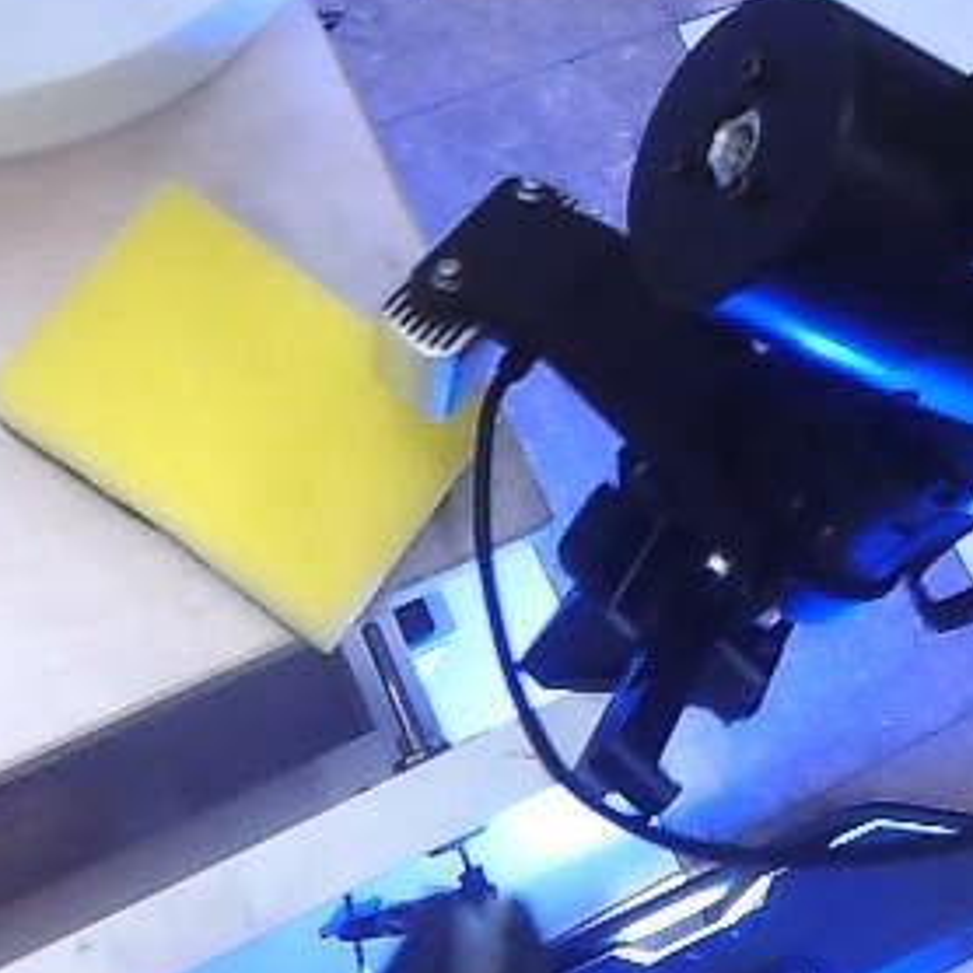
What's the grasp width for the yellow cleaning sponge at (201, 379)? around 6.7 centimeters
